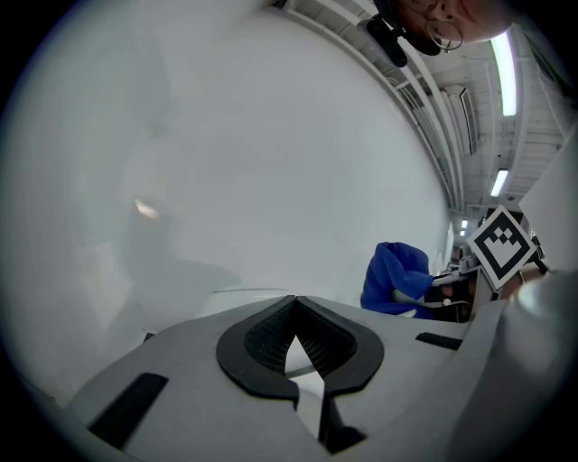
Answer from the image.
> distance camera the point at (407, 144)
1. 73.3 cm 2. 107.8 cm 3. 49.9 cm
2
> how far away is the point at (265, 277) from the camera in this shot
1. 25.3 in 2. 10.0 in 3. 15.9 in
1
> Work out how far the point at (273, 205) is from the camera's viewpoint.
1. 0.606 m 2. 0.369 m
1
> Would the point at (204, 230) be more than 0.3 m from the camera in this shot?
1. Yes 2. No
1
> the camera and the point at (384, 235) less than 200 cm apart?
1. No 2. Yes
2
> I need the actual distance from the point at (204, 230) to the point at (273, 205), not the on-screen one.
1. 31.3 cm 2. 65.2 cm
1
